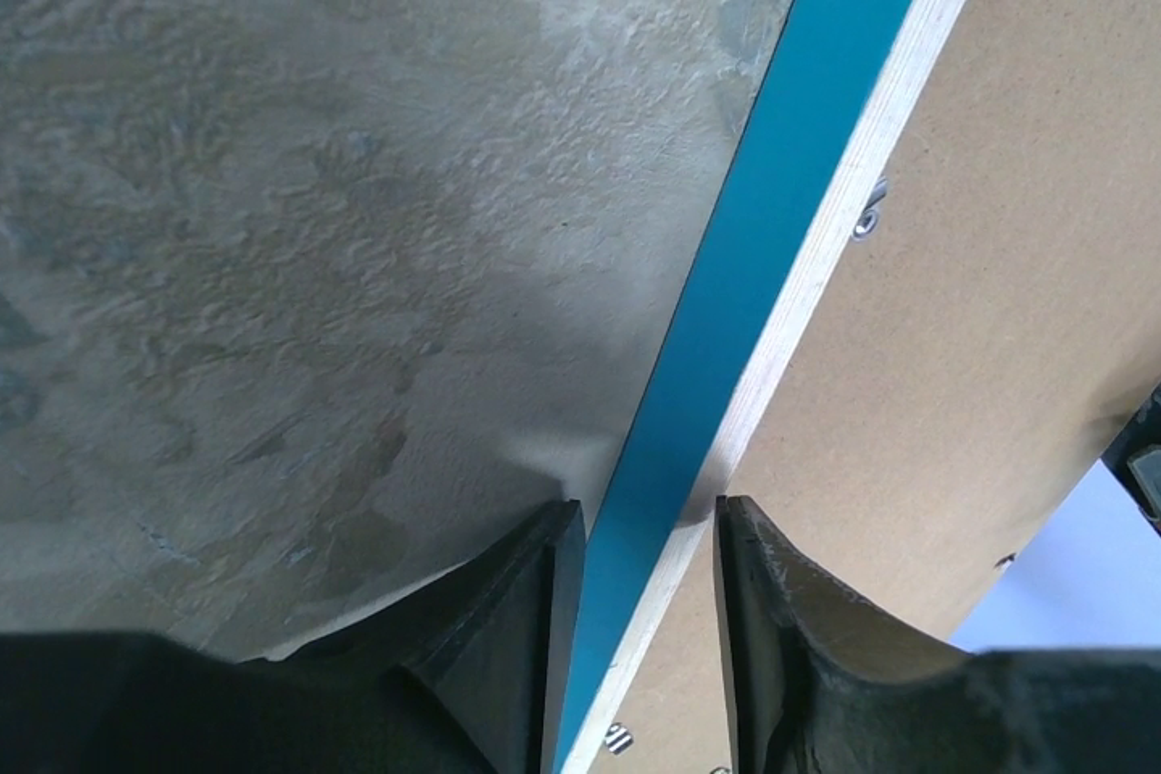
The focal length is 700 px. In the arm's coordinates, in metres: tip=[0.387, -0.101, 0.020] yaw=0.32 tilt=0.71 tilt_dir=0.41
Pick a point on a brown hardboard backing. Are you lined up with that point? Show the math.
Brown hardboard backing: at (1127, 136)
Spot straight below the gripper: (648, 510)
Offset right in the image ~ 0.163 m
Offset up in the image ~ 0.040 m
Image right, in the arm's axes = (cos(yaw), sin(yaw)) = (cos(0.32), sin(0.32)) = (0.949, 0.315)
Image up, in the arm's axes = (-sin(yaw), cos(yaw)) = (-0.315, 0.949)
Move = offset right * image right + offset up * image up = 0.163 * (0.949, 0.315) + 0.040 * (-0.315, 0.949) = (0.142, 0.089) m
Goal = tip + move = (0.387, -0.101) + (0.142, 0.089) = (0.529, -0.012) m
Distance to move = sqrt(0.142**2 + 0.089**2) = 0.168 m
Lined up (within 0.02 m)? 0.168 >= 0.02, so no
